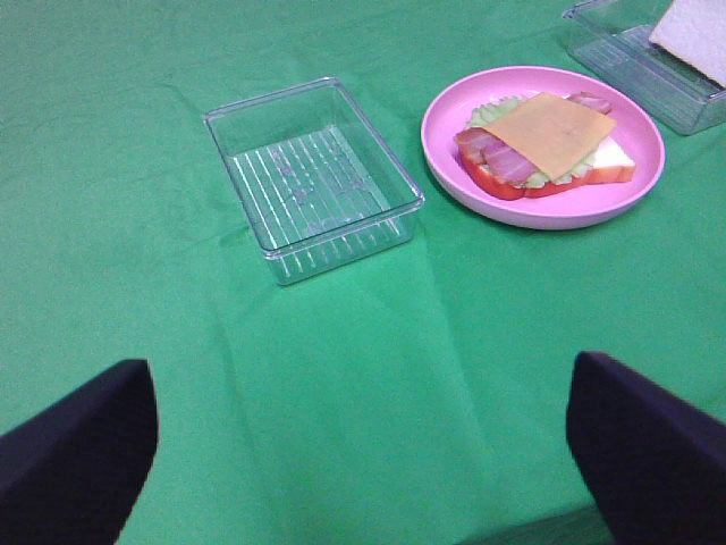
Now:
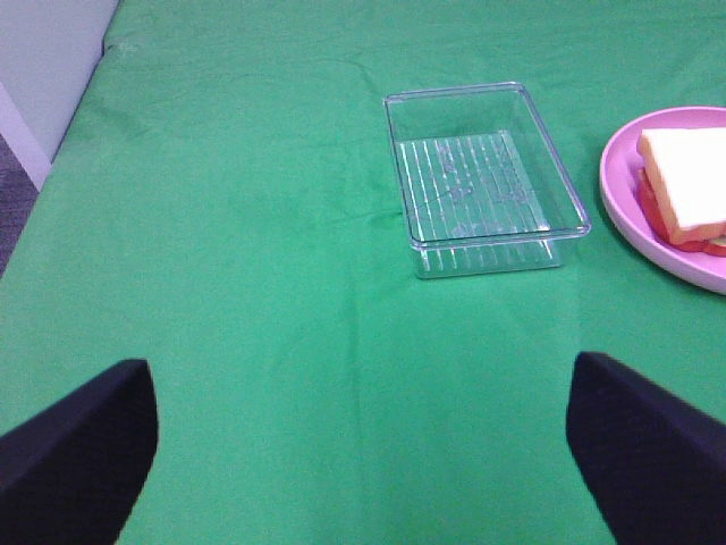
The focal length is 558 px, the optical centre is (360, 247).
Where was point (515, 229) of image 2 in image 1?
[361, 216]
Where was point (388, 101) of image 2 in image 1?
[209, 118]
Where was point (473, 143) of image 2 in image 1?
[305, 143]
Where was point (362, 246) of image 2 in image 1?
[217, 269]
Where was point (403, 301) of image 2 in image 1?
[270, 312]
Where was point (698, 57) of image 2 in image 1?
[484, 24]
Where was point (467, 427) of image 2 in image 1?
[358, 415]
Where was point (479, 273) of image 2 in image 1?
[337, 265]
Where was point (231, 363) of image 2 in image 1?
hidden
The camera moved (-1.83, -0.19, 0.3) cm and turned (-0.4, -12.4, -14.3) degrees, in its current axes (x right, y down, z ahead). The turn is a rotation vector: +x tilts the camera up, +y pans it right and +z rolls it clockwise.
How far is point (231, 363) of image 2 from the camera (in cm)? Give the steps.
Match in image 1: hidden, so can't triangulate
Depth by eye ≈ 40.1 cm
